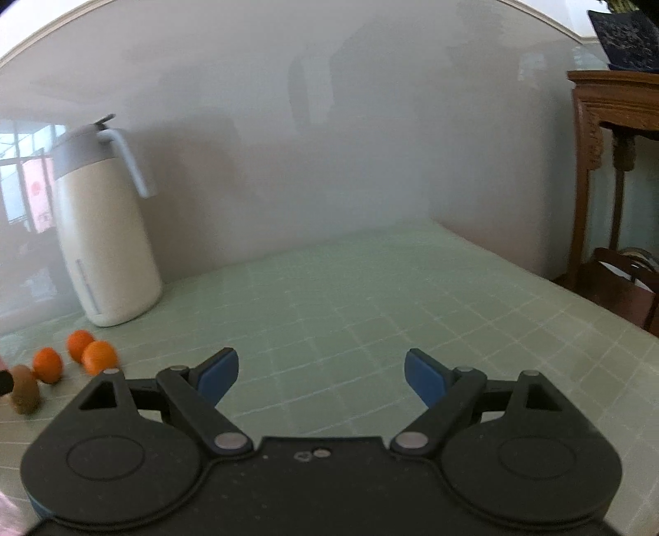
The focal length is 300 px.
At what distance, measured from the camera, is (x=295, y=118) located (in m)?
0.434

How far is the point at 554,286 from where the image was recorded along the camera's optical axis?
0.274 meters

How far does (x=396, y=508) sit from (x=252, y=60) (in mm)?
525

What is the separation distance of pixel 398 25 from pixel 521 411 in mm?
609

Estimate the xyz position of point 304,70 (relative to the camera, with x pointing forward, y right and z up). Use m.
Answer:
(0.406, -0.029, 0.334)

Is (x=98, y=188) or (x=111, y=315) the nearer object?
(x=98, y=188)

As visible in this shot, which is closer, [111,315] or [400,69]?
[111,315]

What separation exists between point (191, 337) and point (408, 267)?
0.268m

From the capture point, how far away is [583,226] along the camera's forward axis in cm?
51.0

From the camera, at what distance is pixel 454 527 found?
0.108 ft

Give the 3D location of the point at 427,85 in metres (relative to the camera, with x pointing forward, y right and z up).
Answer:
(0.460, 0.193, 0.360)

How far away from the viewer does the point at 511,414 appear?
6.0 centimetres

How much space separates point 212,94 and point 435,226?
43.2 cm

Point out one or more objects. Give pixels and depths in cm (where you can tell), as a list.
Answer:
- oranges (99, 357): 23.6 cm
- chair (626, 285)
- dark wooden cabinet (610, 124)
- kiwi (25, 388)

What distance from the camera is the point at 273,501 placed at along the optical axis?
0.134ft

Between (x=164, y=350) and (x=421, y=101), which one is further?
(x=421, y=101)

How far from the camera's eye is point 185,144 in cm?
40.4

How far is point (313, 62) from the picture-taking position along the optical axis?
0.404 metres
